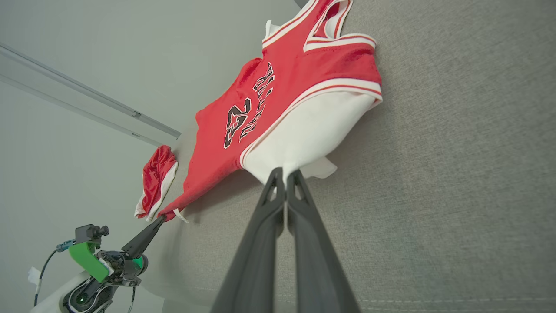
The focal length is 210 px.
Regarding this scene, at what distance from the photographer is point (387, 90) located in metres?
0.172

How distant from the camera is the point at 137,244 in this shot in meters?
0.356

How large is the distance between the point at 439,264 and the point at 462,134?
0.082m

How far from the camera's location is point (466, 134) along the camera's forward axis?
0.411 feet

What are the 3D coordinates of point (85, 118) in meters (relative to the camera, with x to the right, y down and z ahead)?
(-0.911, -0.176, 0.976)

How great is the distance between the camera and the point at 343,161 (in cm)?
18.4

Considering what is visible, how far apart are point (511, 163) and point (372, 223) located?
0.088 metres

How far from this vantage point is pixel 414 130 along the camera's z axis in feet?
0.484

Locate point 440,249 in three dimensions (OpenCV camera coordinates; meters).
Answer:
(0.100, 0.058, 0.128)

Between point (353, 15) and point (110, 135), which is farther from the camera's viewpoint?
point (110, 135)

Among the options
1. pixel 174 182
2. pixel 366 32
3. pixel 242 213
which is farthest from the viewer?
pixel 174 182

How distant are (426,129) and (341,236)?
0.102 meters

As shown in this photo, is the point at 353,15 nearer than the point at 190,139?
Yes

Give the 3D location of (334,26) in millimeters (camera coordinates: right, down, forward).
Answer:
(64, -146, 239)

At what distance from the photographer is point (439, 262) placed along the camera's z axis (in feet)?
0.419

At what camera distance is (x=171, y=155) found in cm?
60.2

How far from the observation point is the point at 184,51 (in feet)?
2.597

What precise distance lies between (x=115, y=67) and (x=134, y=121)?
0.345 metres

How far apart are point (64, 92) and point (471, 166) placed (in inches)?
53.27

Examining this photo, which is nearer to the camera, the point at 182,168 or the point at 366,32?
the point at 366,32

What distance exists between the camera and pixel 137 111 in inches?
42.06

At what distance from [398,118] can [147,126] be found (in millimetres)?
1295

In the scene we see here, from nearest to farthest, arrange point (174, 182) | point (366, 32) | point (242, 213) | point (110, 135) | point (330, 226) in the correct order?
point (330, 226) < point (366, 32) < point (242, 213) < point (174, 182) < point (110, 135)
